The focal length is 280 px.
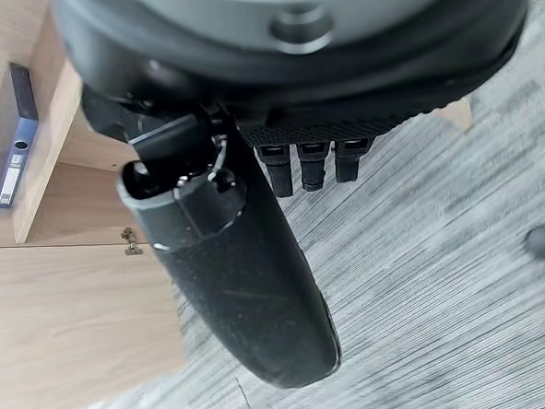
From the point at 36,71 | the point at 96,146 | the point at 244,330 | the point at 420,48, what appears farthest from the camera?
the point at 96,146

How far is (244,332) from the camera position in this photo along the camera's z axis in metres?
0.073

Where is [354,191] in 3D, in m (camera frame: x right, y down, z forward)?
(0.196, -0.032, 0.665)

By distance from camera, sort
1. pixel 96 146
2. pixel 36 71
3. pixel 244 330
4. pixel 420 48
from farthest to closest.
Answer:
pixel 96 146, pixel 36 71, pixel 244 330, pixel 420 48

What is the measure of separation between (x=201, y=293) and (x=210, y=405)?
1140 mm

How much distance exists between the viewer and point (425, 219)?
56.6cm

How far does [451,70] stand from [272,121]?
0.121 ft

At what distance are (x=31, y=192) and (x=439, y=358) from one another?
3.097 ft

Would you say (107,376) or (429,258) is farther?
(107,376)

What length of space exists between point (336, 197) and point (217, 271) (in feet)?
2.149

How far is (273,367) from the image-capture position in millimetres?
80

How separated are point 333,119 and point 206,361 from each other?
111.4cm

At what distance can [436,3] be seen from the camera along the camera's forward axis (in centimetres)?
4.3

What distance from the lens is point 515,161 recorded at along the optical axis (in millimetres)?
484

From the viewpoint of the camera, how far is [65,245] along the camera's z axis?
0.789 metres

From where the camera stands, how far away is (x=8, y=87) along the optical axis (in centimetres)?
68.6

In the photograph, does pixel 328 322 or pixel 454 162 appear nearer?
pixel 328 322

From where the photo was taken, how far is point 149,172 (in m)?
0.061

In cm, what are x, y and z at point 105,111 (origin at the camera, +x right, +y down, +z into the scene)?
(-3.4, -1.9, 5.9)

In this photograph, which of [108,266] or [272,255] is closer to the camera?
[272,255]

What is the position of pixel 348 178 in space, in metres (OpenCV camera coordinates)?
(0.046, -0.016, 0.170)

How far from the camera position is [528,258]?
46.4 cm

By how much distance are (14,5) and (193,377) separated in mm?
1172
